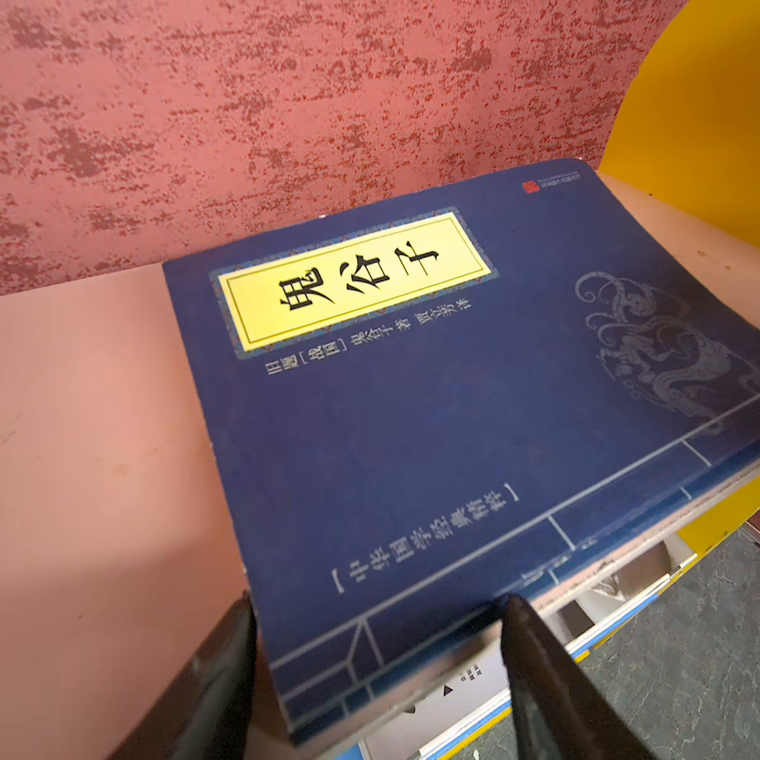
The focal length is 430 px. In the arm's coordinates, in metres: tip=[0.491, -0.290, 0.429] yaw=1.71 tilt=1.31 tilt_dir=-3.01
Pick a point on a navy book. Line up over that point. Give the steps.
Navy book: pixel (479, 386)
Where the gripper would land: (380, 618)
Error right in the picture ≈ 0.030 m
Error up in the picture ≈ 0.055 m
Picture right, in the arm's axes = (cos(yaw), sin(yaw)) = (cos(1.71), sin(1.71)) = (-0.139, 0.990)
Picture up, in the arm's axes = (-sin(yaw), cos(yaw)) = (-0.990, -0.139)
Move = error right × picture right + error up × picture up = 0.030 × (-0.139, 0.990) + 0.055 × (-0.990, -0.139) = (-0.059, 0.022) m
Target = tip + move = (0.491, -0.290) + (-0.059, 0.022) = (0.432, -0.268) m
Distance to move = √((-0.059)² + 0.022²) = 0.063 m
Lined up already (within 0.02 m)? 0.063 ≥ 0.02, so no
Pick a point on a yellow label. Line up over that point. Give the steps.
Yellow label: pixel (289, 296)
Where the gripper would land: (380, 618)
Error right in the picture ≈ -0.030 m
Error up in the picture ≈ 0.083 m
Picture right, in the arm's axes = (cos(yaw), sin(yaw)) = (cos(1.71), sin(1.71)) = (-0.139, 0.990)
Picture up, in the arm's axes = (-sin(yaw), cos(yaw)) = (-0.990, -0.139)
Move = error right × picture right + error up × picture up = -0.030 × (-0.139, 0.990) + 0.083 × (-0.990, -0.139) = (-0.078, -0.041) m
Target = tip + move = (0.491, -0.290) + (-0.078, -0.041) = (0.413, -0.331) m
Distance to move = √((-0.078)² + (-0.041)²) = 0.088 m
Lined up already (within 0.02 m)? 0.088 ≥ 0.02, so no
